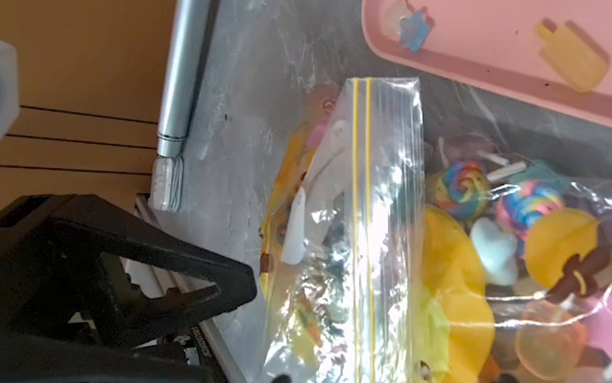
Distance to the spot at pixel 27,134 exceeds distance to the spot at pixel 286,116 by how much, in cm? Use a full sentence.
With the spot at pixel 286,116 set to zero depth, the spot at pixel 27,134 sits at 26.3 centimetres.
The ziploc bag near 390,180 is how far from the spot at pixel 323,53, in cm? Use a full sentence.
Measured in 3D, the distance from the spot at pixel 323,53 to the ziploc bag near 390,180 is 18.5 centimetres.
Is the distance from the camera to the spot at pixel 323,53 smaller than the distance from the camera to the ziploc bag near 390,180? Write 1 for yes and 0 for no.
0
Which would the camera see as farther away: the spot at pixel 535,192 or the spot at pixel 14,304? Use a full sentence.
Of the spot at pixel 535,192 and the spot at pixel 14,304, the more distant from the viewpoint is the spot at pixel 14,304.
Give the depth of the spot at pixel 582,6 relative to the camera. Report lengths in cm. Use a full sentence.
Seen from the camera, the spot at pixel 582,6 lies at a depth of 16.1 centimetres.
